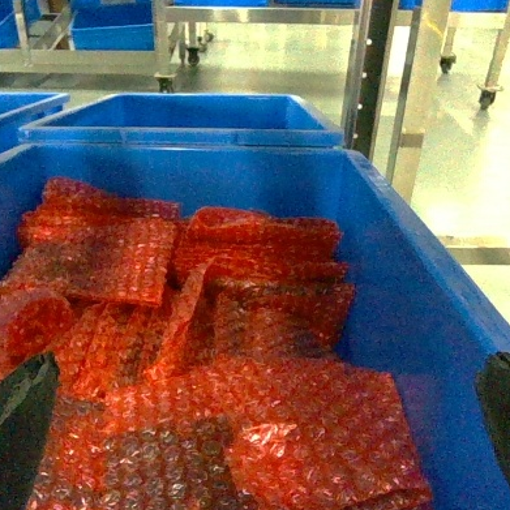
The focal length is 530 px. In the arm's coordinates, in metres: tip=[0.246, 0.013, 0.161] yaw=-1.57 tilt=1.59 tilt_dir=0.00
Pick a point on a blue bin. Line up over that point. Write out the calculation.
Blue bin: at (423, 324)
Where the gripper would land: below the picture
Offset right in the picture ≈ 0.098 m
Offset up in the picture ≈ 0.144 m
Picture right, in the arm's axes = (cos(yaw), sin(yaw)) = (cos(-1.57), sin(-1.57)) = (0.001, -1.000)
Picture up, in the arm's axes = (-sin(yaw), cos(yaw)) = (1.000, 0.001)
Move = offset right × picture right + offset up × picture up = 0.098 × (0.001, -1.000) + 0.144 × (1.000, 0.001) = (0.144, -0.098) m
Goal = tip + move = (0.246, 0.013) + (0.144, -0.098) = (0.390, -0.085) m
Distance to move = √(0.144² + (-0.098)²) = 0.174 m
Lined up before the move (within 0.02 m)? 0.174 ≥ 0.02, so no
